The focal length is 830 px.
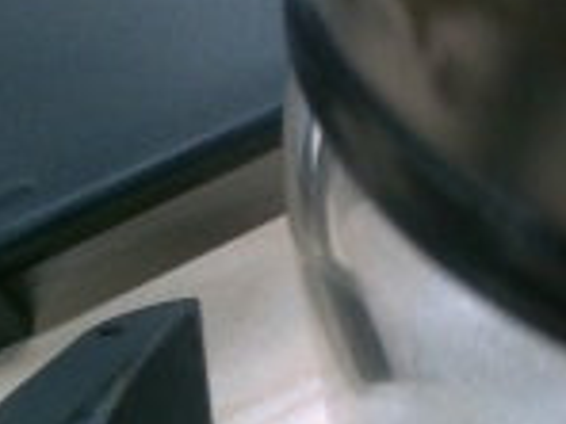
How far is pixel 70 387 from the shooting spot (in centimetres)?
8.1

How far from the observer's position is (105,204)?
154 millimetres

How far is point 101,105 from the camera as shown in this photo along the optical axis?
168 mm

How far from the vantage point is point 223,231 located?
170 mm

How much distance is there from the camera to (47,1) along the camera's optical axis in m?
0.189

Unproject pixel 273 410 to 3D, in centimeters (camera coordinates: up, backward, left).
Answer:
(-3.5, -14.9, 0.1)

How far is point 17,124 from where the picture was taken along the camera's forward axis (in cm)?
16.6

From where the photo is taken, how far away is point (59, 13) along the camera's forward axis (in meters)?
0.187

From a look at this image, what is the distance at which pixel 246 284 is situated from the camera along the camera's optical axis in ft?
0.545

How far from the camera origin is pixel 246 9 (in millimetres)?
183
